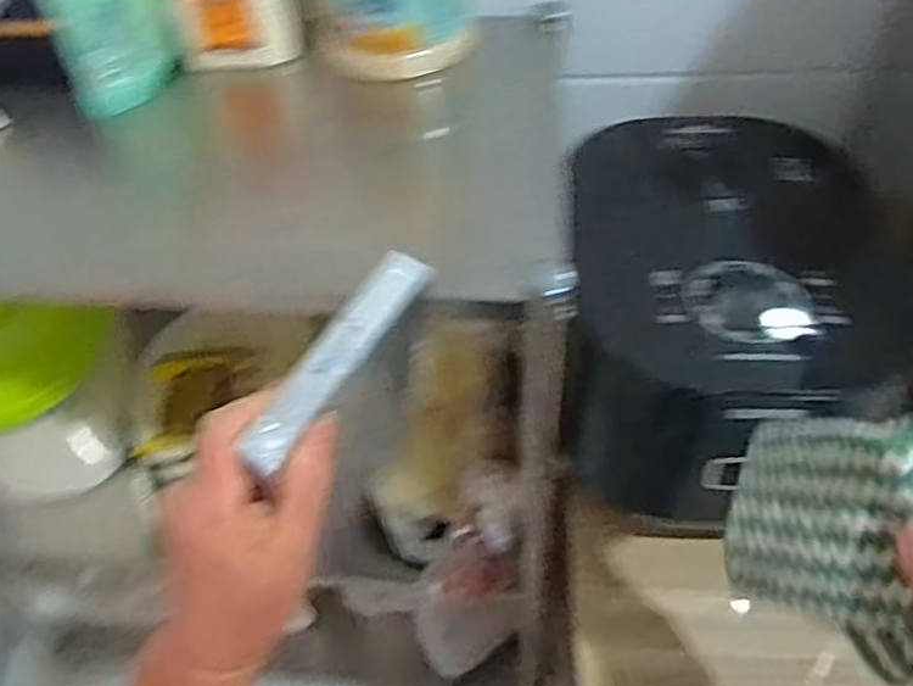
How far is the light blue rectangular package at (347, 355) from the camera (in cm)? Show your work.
Endpoints: (415, 259), (247, 471)
Real span: about 11.9 cm
Span in the image = sqrt((415 - 247)^2 + (471 - 259)^2) = 270 px
Focal length: about 790 px
Distance = focal length * real span / span in the image = 790 * 11.9 / 270 = 34.8 cm
